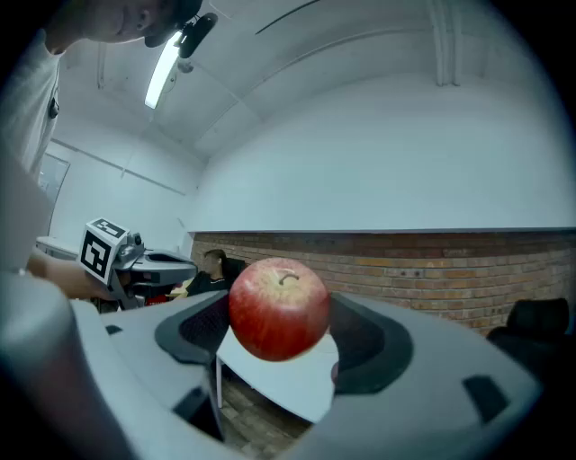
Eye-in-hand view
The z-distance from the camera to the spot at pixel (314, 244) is 977 mm.
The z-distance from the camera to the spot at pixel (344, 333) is 65 mm.
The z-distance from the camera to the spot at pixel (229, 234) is 1589 mm.
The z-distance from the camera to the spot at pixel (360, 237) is 811 mm.
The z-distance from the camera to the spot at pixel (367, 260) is 754 mm.
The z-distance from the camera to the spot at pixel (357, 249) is 804 mm.
